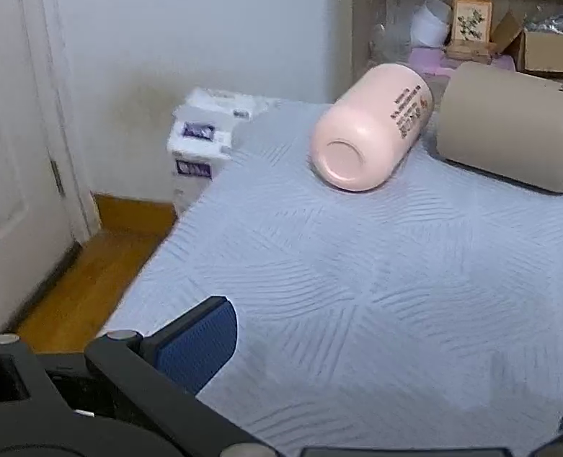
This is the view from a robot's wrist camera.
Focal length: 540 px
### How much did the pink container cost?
The photo can't show what the pink container cost.

### How far is it from the tan cup at 519,137 over to the pink cup at 371,137, in metres? Answer in JSON.
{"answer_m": 0.100}

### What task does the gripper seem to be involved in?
Possibly handling cups on a table

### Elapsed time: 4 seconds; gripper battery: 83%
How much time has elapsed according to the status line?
The elapsed time is 4 seconds.

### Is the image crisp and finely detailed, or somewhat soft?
Somewhat soft

